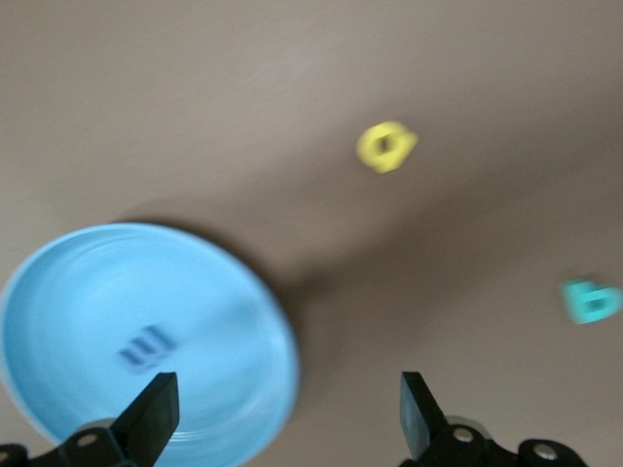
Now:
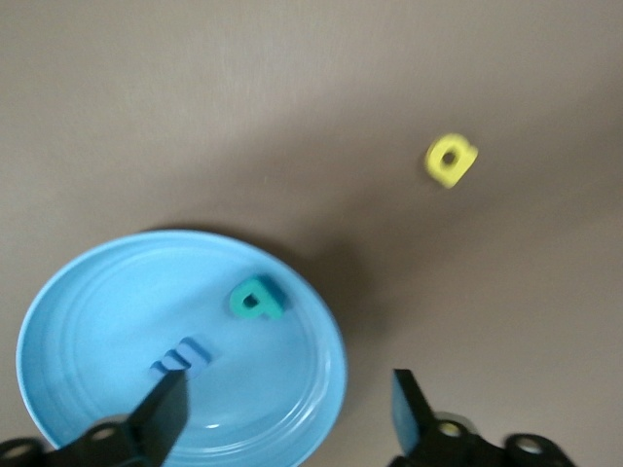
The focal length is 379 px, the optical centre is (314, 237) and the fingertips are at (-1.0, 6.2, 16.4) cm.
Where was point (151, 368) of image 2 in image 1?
[118, 354]
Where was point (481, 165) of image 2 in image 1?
[422, 150]
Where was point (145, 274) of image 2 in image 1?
[108, 266]
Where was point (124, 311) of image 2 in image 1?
[92, 301]
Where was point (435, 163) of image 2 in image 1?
[368, 152]
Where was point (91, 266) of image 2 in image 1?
[59, 256]
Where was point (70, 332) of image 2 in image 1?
[45, 321]
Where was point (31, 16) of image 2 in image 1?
out of view
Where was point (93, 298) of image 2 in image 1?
[64, 288]
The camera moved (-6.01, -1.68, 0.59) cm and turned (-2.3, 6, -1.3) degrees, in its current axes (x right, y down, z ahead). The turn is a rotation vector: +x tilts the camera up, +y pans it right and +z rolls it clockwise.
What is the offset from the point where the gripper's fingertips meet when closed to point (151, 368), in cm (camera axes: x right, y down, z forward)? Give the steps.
In image 1: (118, 354)
Lens distortion: small
With the camera's turn undone = (118, 354) rotated by (2.3, -6, 1.3) degrees = (65, 339)
Shift in x = 65 − 151 = -86 px
Pixels from centre = 65 − 314 = -249 px
Depth = (focal length × move right − pixels from centre × move ahead) ÷ shift = (379 × (-6.01) − (-249) × 0.59) ÷ (-86) = (-2277.79 − (-146.91)) ÷ (-86) = -2130.88 ÷ (-86) = 24.8 cm
Right of the camera = (x − centre x) × depth ÷ focal length = (151 − 314) × 24.8 ÷ 379 = -10.7 cm
Down from the camera = (y − centre y) × depth ÷ focal length = (368 − 237) × 24.8 ÷ 379 = 8.6 cm
Offset = (right, down, depth) − fingertips = (-10.7, 8.6, 24.8) − (-1.0, 6.2, 16.4) = (-9.7, 2.4, 8.4) cm
Is that point where the fingertips would close? no
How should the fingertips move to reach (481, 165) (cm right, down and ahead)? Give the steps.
In image 1: (422, 150)
Lens distortion: small
With the camera's turn undone = (422, 150) rotated by (2.3, -6, 1.3) degrees = (383, 138)
Shift in x = 383 − 481 = -98 px
Pixels from centre = 383 − 314 = 69 px
Depth = (focal length × move right − pixels from centre × move ahead) ÷ shift = (379 × (-6.01) − 69 × 0.59) ÷ (-98) = (-2277.79 − 40.71) ÷ (-98) = -2318.5 ÷ (-98) = 23.7 cm
Right of the camera = (x − centre x) × depth ÷ focal length = (481 − 314) × 23.7 ÷ 379 = 10.4 cm
Down from the camera = (y − centre y) × depth ÷ focal length = (165 − 237) × 23.7 ÷ 379 = -4.5 cm
Offset = (right, down, depth) − fingertips = (10.4, -4.5, 23.7) − (-1.0, 6.2, 16.4) = (11.4, -10.7, 7.3) cm
Is that point where the fingertips would close? no
